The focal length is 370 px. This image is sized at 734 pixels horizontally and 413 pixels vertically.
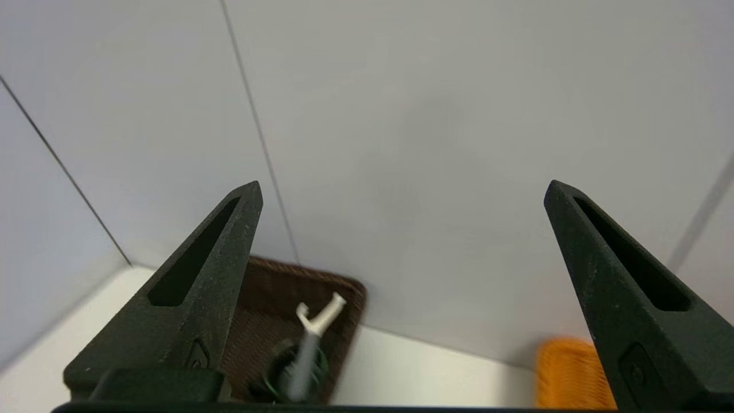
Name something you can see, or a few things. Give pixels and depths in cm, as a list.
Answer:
- peeler (318, 318): 48.2 cm

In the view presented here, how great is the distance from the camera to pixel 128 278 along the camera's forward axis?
694 mm

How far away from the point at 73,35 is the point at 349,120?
0.332m

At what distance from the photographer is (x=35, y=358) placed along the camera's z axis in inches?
22.46

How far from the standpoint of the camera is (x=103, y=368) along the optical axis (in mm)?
60

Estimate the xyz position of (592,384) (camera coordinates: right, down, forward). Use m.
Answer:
(0.256, 0.202, 0.424)

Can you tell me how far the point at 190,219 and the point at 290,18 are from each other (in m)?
0.364

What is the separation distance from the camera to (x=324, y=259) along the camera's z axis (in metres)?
0.499

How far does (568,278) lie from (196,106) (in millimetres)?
437

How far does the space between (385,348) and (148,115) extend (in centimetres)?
43.4

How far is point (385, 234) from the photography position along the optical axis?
429 millimetres

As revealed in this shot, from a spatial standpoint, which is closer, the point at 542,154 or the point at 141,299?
the point at 141,299

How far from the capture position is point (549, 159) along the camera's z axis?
307 millimetres

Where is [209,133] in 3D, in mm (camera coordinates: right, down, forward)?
(-186, -87, 429)

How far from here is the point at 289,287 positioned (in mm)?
534

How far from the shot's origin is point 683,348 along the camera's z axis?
2.52 inches

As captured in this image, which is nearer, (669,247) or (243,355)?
(669,247)

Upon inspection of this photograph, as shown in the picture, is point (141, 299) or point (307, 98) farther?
point (307, 98)
